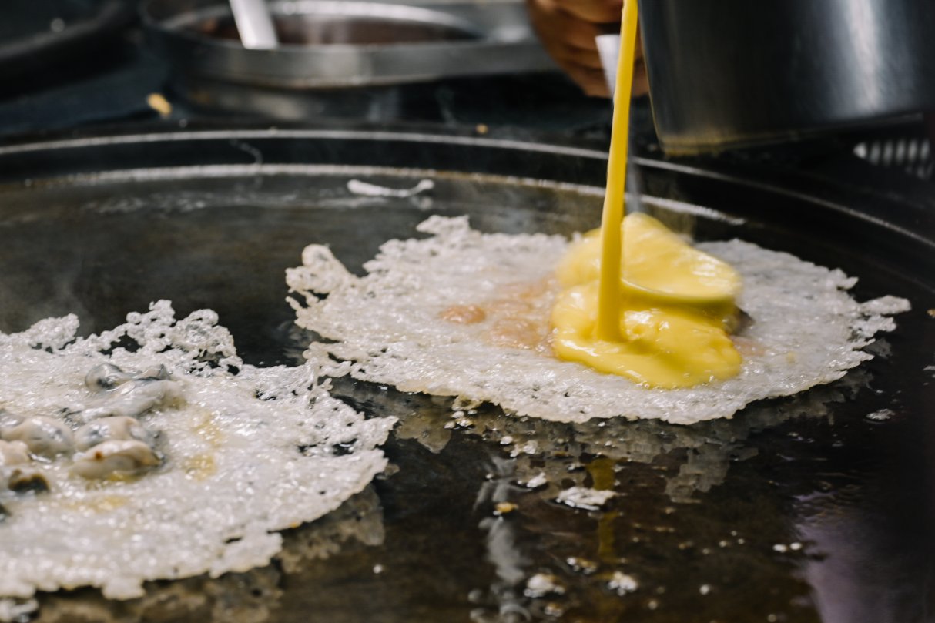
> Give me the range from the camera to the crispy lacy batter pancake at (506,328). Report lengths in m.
about 0.625 meters
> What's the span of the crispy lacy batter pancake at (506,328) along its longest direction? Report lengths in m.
about 0.245 meters
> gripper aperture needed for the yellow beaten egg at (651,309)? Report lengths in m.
about 0.069 meters
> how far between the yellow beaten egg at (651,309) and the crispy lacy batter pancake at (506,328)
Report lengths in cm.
about 6.2 centimeters
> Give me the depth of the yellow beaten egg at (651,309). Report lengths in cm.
about 60.1 centimeters
